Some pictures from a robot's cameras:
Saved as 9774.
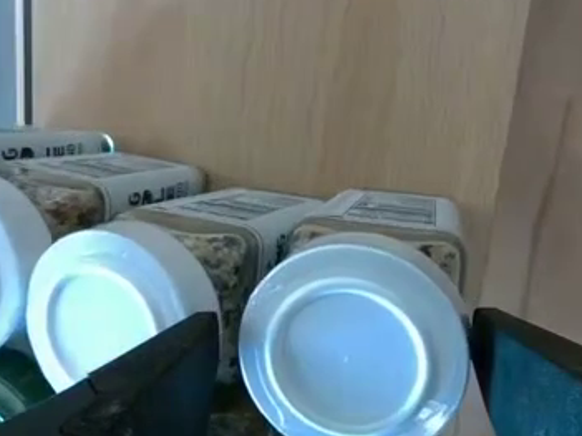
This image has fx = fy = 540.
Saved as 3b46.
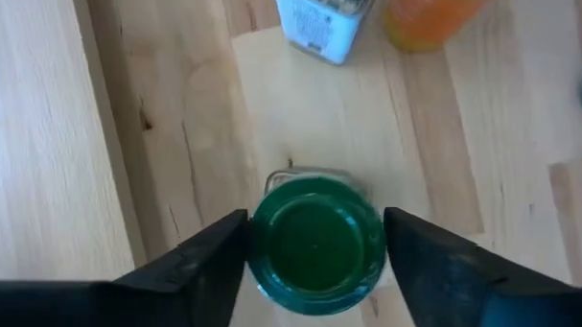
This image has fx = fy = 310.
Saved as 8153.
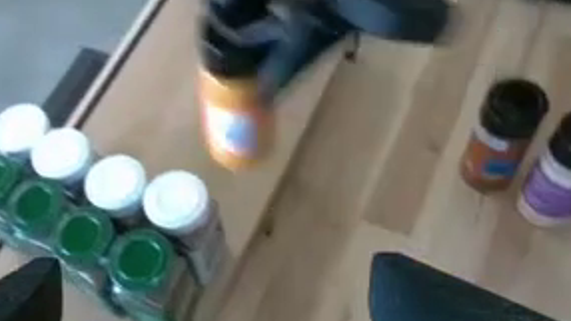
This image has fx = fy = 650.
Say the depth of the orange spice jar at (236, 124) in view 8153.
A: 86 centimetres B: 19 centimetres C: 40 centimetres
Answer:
C
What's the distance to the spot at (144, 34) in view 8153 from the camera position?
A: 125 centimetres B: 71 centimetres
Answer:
B
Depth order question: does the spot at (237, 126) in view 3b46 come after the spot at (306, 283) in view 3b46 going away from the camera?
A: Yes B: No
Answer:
A
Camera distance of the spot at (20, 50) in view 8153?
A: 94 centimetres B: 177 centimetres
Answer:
B
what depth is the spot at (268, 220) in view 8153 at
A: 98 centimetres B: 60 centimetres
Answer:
B
